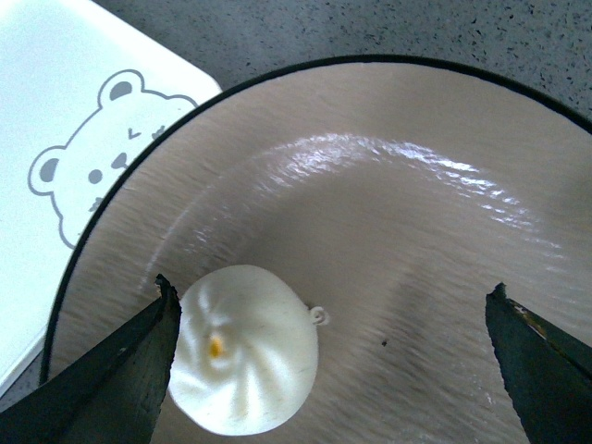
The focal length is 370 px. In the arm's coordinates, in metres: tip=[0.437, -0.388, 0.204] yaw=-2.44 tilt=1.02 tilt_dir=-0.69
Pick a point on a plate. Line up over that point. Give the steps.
Plate: at (398, 185)
Going straight down, the gripper lands at: (348, 334)
Gap right in the picture ≈ 0.024 m
Gap up in the picture ≈ 0.055 m
Picture right, in the arm's axes = (cos(yaw), sin(yaw)) = (cos(-2.44), sin(-2.44)) = (-0.764, -0.645)
Picture up, in the arm's axes = (-sin(yaw), cos(yaw)) = (0.645, -0.764)
Move = gap right × picture right + gap up × picture up = 0.024 × (-0.764, -0.645) + 0.055 × (0.645, -0.764) = (0.017, -0.058) m
New position = tip + move = (0.437, -0.388) + (0.017, -0.058) = (0.454, -0.446) m
Distance to move = √(0.017² + (-0.058)²) = 0.060 m
Already lined up (within 0.02 m)? 0.060 ≥ 0.02, so no
